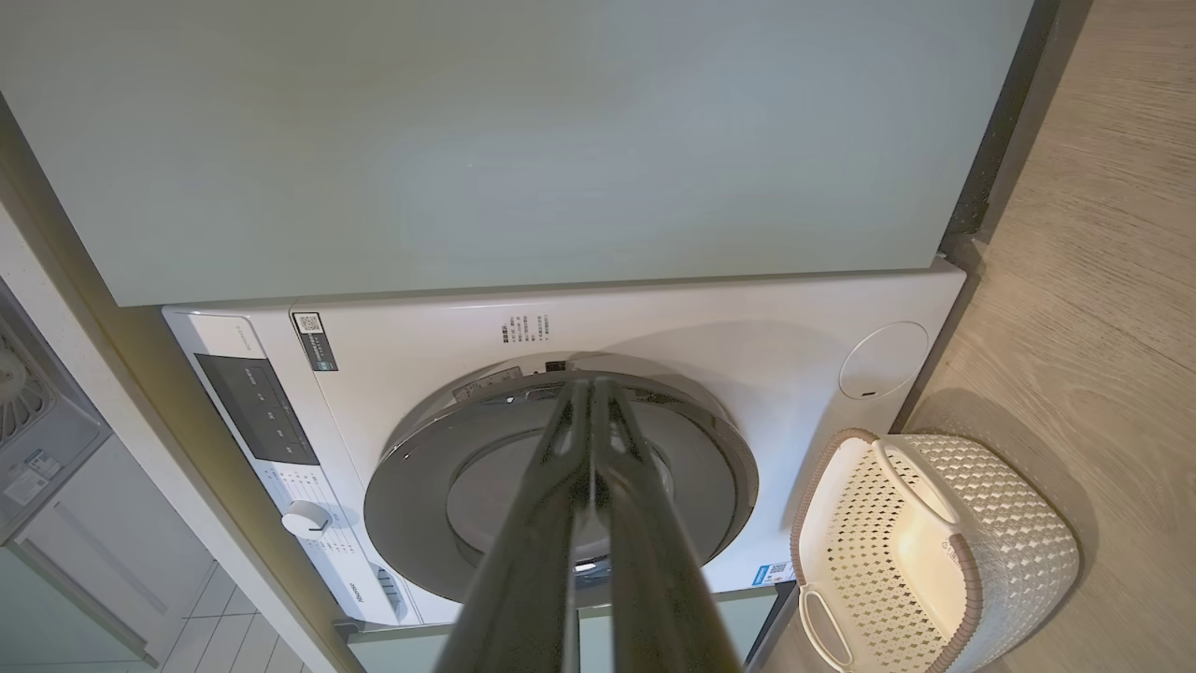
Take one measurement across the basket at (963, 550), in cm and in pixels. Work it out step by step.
True span ≈ 31.0 cm
Opposite edges: (790, 550), (1078, 550)
Apparent span = 1078 - 790 = 288 px
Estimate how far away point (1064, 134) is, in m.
0.388
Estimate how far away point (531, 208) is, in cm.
37.1
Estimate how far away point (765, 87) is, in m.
0.345
